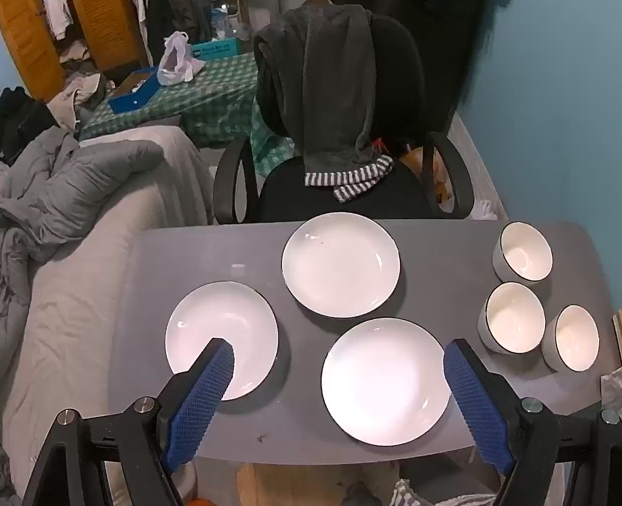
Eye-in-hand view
How far away from the viewer does the surface at (459, 316) sit? 510 millimetres
What's the z-distance of the surface at (122, 111) from the camera? 1310 millimetres
Is the surface at (539, 77) nearer the camera than the surface at (351, 224), or is it the reverse? The surface at (351, 224)
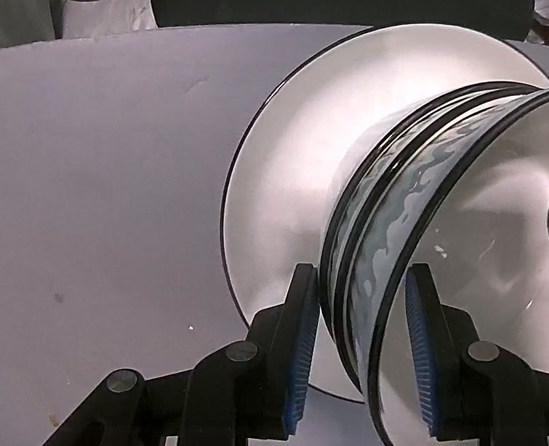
How far away from the viewer does the surface at (247, 64) sit? 179 millimetres
What's the z-distance of the surface at (282, 215) from the camera? 155 millimetres
Is the surface at (79, 355) nearer the camera than the surface at (80, 68), or is it the reverse? The surface at (80, 68)
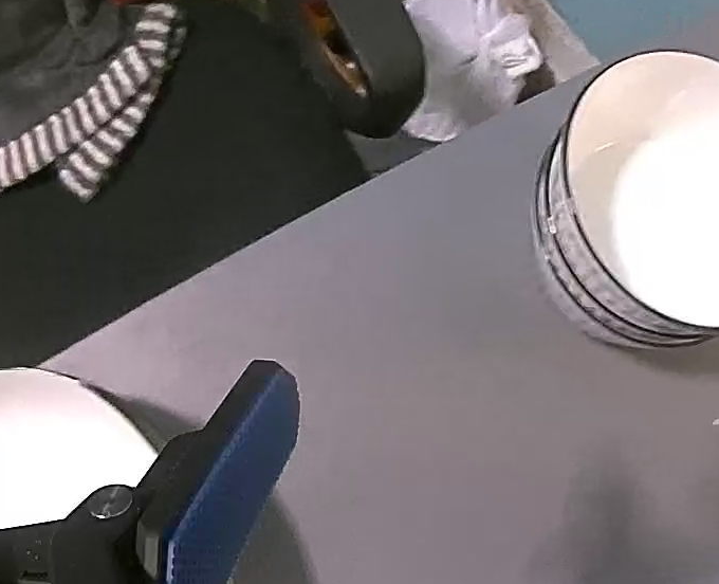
How far away from the viewer does the surface at (686, 461) sit? 259 millimetres
What's the z-distance of the surface at (390, 44) from the camera? 393 millimetres
Is the surface at (605, 80) nearer the camera than the surface at (455, 423), or is it the reverse? The surface at (605, 80)
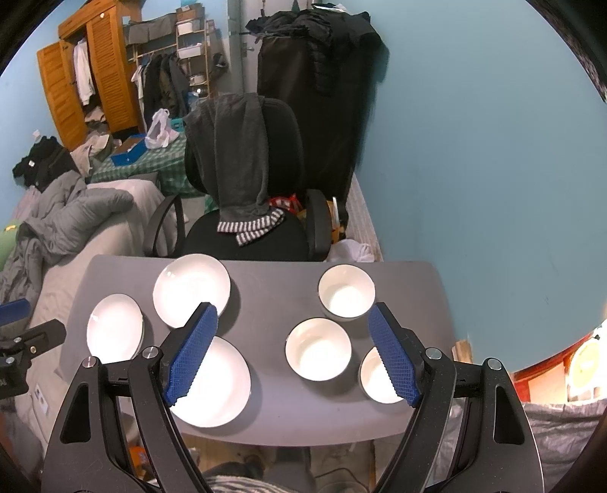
How far away from the viewer does the surface at (224, 321) sit? 420 millimetres
What's the z-distance of the surface at (406, 406) from the camera? 320 millimetres
Is the surface at (299, 255) nearer the camera than the surface at (137, 259), or is it the reverse? The surface at (137, 259)
